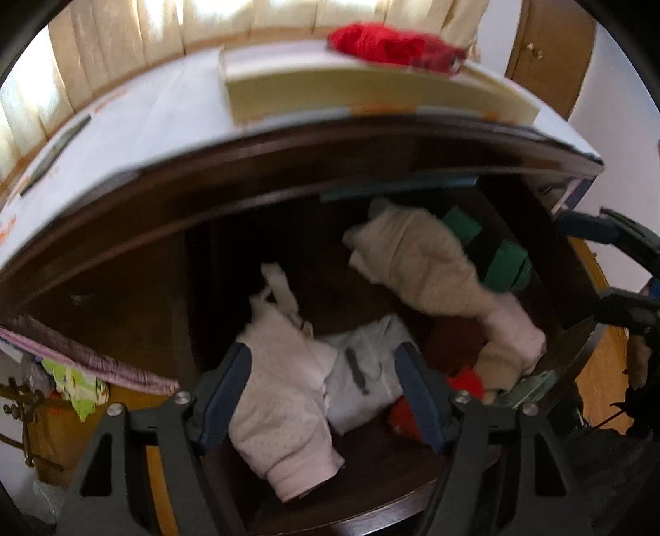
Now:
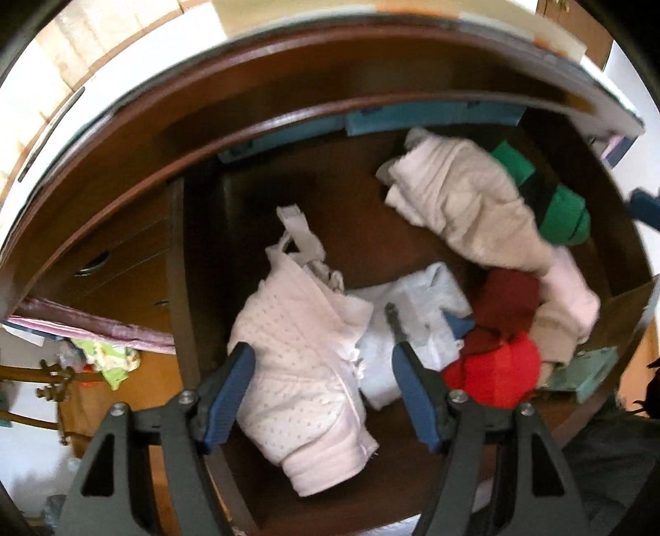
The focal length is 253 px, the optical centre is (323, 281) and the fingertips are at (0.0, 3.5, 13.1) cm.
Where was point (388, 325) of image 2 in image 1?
[348, 365]
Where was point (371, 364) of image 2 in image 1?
[334, 397]
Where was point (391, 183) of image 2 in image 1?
[354, 247]
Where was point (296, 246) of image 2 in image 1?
[275, 298]
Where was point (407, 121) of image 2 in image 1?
[372, 190]
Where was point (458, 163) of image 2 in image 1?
[411, 230]
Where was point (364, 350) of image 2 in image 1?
[330, 386]
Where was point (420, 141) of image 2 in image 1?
[381, 211]
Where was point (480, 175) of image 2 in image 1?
[429, 239]
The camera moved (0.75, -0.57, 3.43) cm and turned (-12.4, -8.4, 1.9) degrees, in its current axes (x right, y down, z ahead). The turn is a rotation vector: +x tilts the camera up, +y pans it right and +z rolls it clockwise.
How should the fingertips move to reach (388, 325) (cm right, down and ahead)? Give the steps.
In image 1: (348, 365)
Lens distortion: too large to triangulate
Depth by eye ≈ 14.5 cm
Right of the camera ≈ 3.9 cm
Down from the camera ≈ 2.6 cm
Offset = (right, down, depth) − fingertips = (3.9, 2.6, 14.5) − (0.0, 3.5, 13.1) = (3.9, -0.9, 1.4) cm
Would the fingertips close on that exact spot? no
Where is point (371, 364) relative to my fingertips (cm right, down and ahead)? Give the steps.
In image 1: (334, 397)
Lens distortion: too large to triangulate
Depth by eye ≈ 14.0 cm
Right of the camera ≈ 2.8 cm
Down from the camera ≈ 4.8 cm
Offset = (right, down, depth) − fingertips = (2.8, 4.8, 14.0) − (0.0, 3.5, 13.1) = (2.8, 1.3, 0.9) cm
Would the fingertips close on that exact spot? maybe
